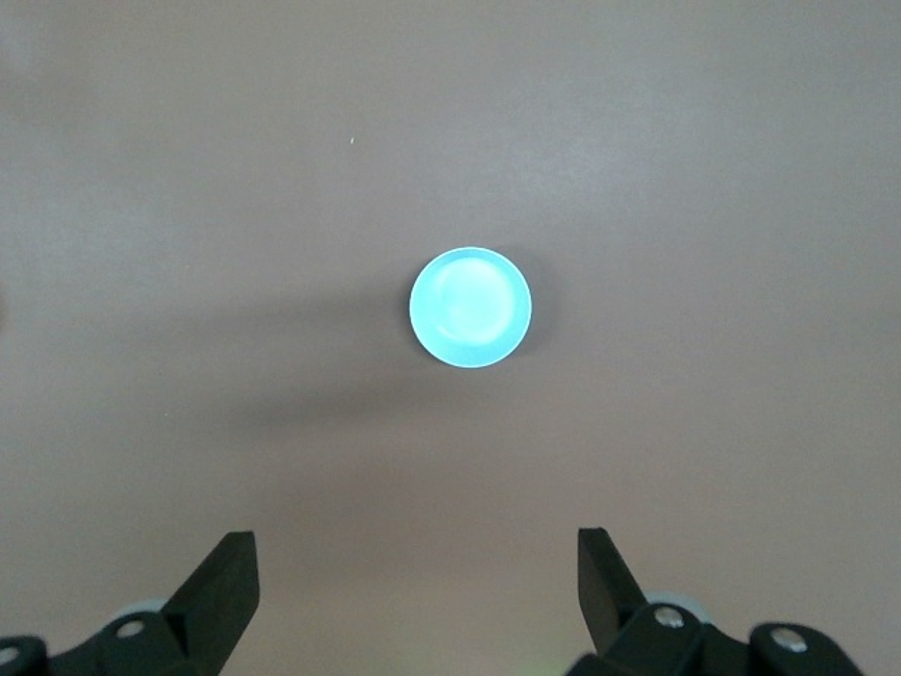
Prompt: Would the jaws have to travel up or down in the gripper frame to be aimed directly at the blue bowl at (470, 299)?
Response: Up

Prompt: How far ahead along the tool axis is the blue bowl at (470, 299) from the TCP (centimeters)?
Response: 42.1 cm

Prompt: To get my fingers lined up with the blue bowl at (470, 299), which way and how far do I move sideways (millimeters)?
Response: Right: 32 mm

